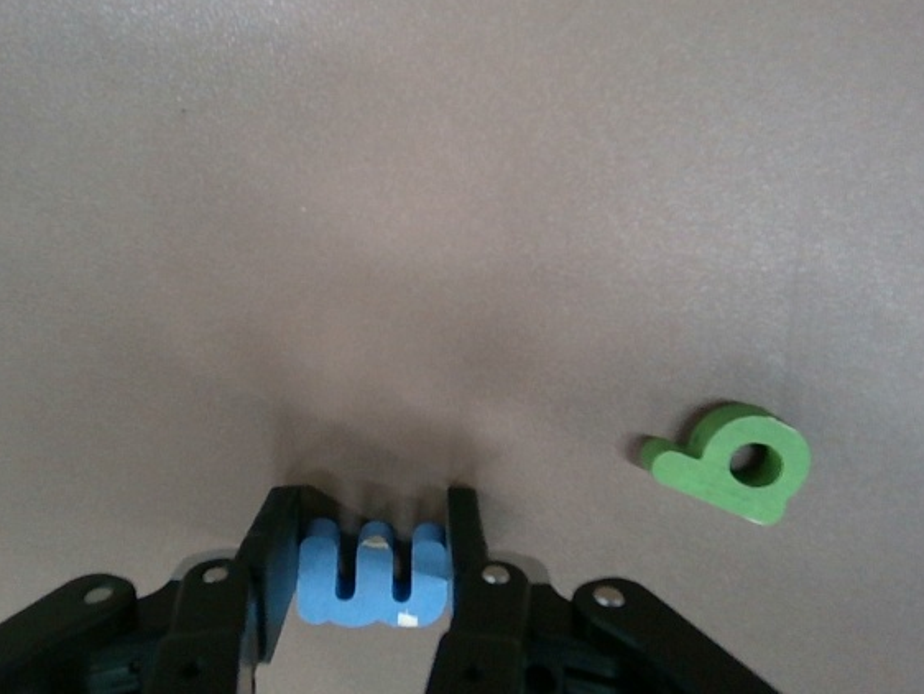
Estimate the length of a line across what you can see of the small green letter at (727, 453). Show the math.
Physical size ≈ 2.3 cm
Edges: (708, 501), (748, 405)
Size in the image = √((748 - 708)² + (501 - 405)²) = 104 px
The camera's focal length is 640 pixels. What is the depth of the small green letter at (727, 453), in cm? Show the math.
Depth = focal length · physical size / size in the image = 640 · 2.3 / 104 = 14.2 cm
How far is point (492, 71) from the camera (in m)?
0.132
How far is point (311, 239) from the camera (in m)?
0.142
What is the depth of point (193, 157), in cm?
14.0
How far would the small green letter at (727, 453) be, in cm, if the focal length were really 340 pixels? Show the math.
Depth = focal length · physical size / size in the image = 340 · 2.3 / 104 = 7.5 cm
